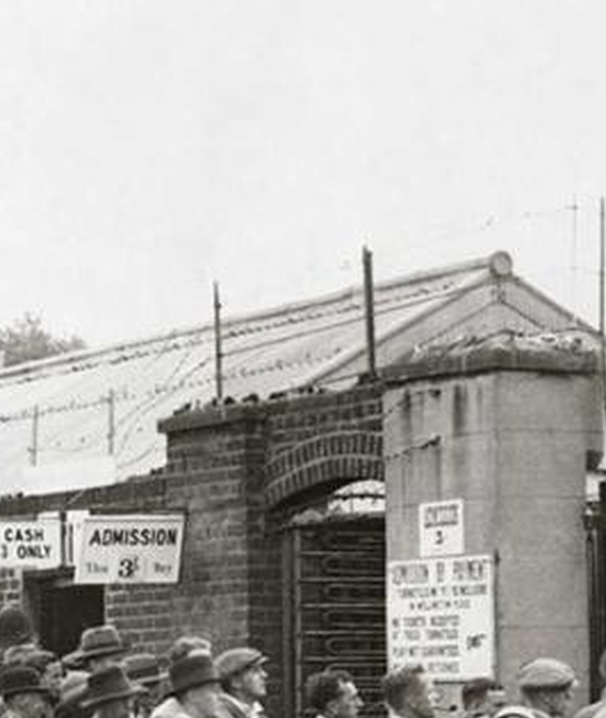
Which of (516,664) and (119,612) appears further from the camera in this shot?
(119,612)

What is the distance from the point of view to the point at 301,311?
22011 millimetres

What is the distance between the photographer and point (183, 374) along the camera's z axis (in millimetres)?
22416

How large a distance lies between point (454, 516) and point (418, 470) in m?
0.44

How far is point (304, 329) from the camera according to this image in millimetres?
21264

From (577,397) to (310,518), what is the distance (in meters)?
2.37

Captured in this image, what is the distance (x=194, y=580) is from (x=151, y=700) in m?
1.20

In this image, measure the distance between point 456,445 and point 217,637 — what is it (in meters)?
2.66

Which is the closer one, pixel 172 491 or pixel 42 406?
pixel 172 491

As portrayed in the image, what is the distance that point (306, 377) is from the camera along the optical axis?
19.0 meters

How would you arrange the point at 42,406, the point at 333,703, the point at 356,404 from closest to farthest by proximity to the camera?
1. the point at 333,703
2. the point at 356,404
3. the point at 42,406

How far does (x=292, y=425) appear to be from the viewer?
14842mm

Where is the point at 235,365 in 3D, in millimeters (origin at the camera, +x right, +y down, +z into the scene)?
(-598, 62, 21146)

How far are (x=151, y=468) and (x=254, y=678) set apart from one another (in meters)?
7.44

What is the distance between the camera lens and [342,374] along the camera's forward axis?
19.0 m

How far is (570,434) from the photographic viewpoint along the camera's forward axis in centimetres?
1318

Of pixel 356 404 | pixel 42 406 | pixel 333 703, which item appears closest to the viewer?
pixel 333 703

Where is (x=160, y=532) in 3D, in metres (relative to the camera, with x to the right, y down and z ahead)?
(-0.92, 1.12, 15.38)

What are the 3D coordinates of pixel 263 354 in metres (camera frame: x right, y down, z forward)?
(-0.35, -0.04, 20.91)

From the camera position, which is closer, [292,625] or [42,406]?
[292,625]

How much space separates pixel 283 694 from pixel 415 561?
1.72 meters

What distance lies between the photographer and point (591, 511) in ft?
43.4

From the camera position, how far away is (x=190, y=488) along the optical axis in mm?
15558
